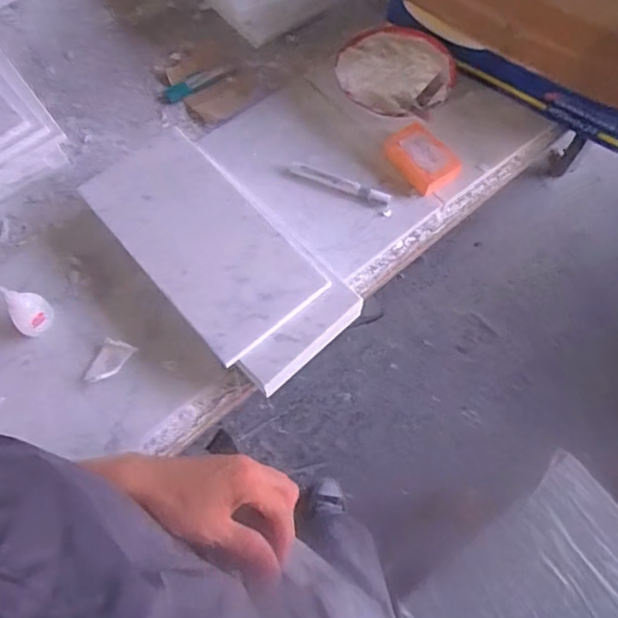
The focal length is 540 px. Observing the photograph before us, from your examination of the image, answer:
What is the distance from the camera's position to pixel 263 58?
0.861 m

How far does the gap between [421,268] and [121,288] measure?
1.099m

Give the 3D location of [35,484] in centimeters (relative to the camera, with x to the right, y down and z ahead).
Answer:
(-13.1, 8.4, 26.0)

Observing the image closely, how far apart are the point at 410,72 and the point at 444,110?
93mm

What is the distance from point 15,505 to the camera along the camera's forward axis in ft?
0.790

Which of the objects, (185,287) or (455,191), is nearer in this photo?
(185,287)

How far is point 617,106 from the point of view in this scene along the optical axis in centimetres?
71.8

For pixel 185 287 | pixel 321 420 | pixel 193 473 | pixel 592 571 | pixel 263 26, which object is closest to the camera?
pixel 193 473

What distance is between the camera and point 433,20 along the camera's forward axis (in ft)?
2.586

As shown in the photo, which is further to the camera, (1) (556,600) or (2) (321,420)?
(2) (321,420)

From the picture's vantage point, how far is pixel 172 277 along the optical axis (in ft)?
2.067

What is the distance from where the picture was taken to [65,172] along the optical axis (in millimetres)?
769

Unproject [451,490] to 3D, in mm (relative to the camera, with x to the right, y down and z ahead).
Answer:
(337, 431, 1294)

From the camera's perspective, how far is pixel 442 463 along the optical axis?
133.2 cm

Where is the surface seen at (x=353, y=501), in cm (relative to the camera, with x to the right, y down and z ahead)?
(10.7, 46.9, 132.5)

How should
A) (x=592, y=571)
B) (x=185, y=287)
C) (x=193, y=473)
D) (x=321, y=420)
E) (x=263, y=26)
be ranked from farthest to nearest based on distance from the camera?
(x=321, y=420), (x=263, y=26), (x=592, y=571), (x=185, y=287), (x=193, y=473)

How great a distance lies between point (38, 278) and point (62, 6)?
559mm

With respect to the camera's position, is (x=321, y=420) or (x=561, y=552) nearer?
(x=561, y=552)

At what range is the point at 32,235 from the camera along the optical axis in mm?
757

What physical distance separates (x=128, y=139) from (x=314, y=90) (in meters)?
0.288

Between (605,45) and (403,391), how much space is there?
951 millimetres

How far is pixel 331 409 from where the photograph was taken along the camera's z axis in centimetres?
143.0

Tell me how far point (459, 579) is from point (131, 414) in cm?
45.7
